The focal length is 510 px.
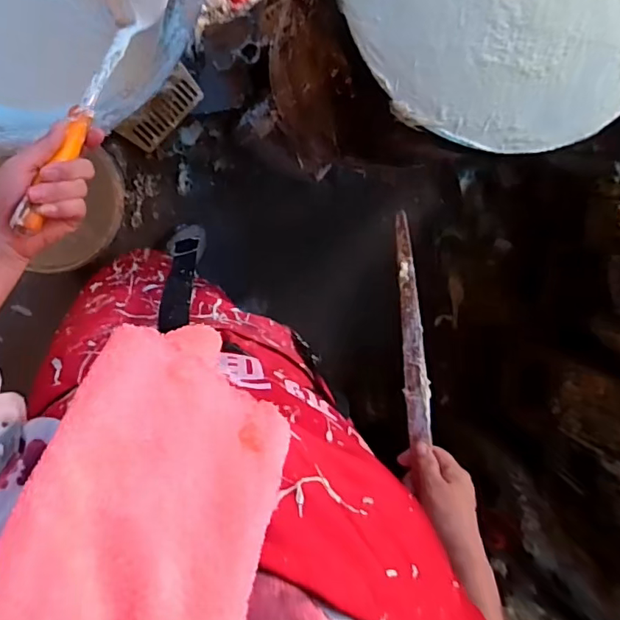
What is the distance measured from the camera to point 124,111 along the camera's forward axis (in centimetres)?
58.2

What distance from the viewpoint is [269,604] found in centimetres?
21.7

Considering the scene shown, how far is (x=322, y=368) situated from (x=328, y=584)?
1.32 m

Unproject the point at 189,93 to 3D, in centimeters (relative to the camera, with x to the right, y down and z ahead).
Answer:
(-19.3, -34.3, 74.1)

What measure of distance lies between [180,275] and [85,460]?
1.246 feet

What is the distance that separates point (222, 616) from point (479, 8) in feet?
1.79

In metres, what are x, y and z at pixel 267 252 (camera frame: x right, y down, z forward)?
(-0.138, -0.175, 1.469)

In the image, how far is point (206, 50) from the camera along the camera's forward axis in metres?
1.17

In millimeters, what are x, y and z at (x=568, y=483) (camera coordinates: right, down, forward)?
(495, 332, 1192)

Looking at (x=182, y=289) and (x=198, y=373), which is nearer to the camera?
(x=198, y=373)

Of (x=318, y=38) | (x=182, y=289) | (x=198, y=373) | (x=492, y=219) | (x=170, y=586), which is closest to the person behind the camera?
(x=170, y=586)

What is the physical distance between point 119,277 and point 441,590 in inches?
21.04

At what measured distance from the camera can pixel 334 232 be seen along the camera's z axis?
1.47m

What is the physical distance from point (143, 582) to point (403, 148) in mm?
572

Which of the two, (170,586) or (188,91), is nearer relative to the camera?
(170,586)

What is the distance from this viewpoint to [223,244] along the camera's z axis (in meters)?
1.40

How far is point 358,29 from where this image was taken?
49.0cm

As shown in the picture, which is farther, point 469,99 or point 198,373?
point 469,99

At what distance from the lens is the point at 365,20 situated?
0.49m

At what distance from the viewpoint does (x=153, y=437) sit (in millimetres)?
219

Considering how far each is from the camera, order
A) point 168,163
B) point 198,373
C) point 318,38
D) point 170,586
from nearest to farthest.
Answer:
point 170,586, point 198,373, point 318,38, point 168,163

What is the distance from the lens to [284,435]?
0.26 m

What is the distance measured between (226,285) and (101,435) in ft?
4.09
